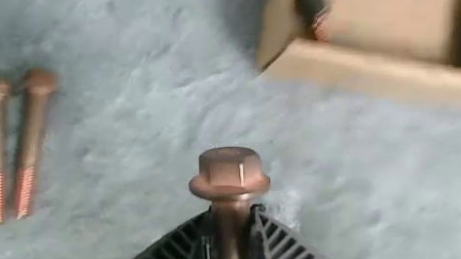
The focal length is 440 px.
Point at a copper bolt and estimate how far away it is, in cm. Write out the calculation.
Pixel: (41, 84)
Edge pixels: (28, 214), (41, 69)
Size in pixels = √((41 − 28)² + (214 − 69)²) = 146 px
True size ≈ 7.4 cm
Distance = focal length × true size ÷ size in pixels = 440 × 7.4 ÷ 146 = 22.3 cm
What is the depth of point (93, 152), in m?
0.23
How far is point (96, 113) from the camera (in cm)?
23.5
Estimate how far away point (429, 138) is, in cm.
27.5
